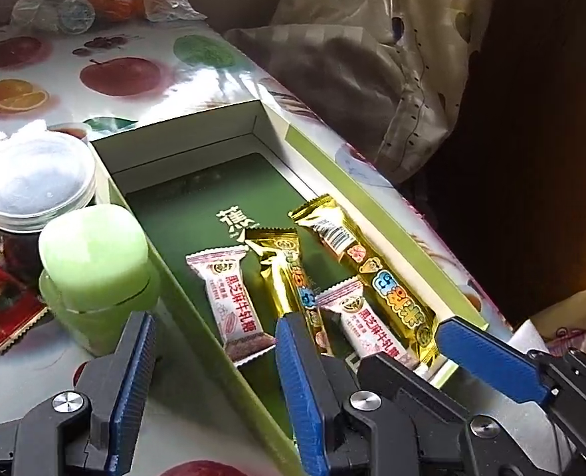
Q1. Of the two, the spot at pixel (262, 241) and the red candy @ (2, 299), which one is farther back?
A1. The spot at pixel (262, 241) is further away.

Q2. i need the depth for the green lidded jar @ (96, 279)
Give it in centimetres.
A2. The green lidded jar @ (96, 279) sits about 15.1 centimeters away.

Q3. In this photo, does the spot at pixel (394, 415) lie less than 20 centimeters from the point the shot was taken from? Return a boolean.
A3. True

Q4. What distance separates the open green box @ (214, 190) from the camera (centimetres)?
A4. Roughly 28.6 centimeters from the viewpoint.

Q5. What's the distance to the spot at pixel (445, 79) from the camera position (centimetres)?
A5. Roughly 61.9 centimeters from the viewpoint.

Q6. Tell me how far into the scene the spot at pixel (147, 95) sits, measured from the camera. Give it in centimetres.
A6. Roughly 34.5 centimeters from the viewpoint.

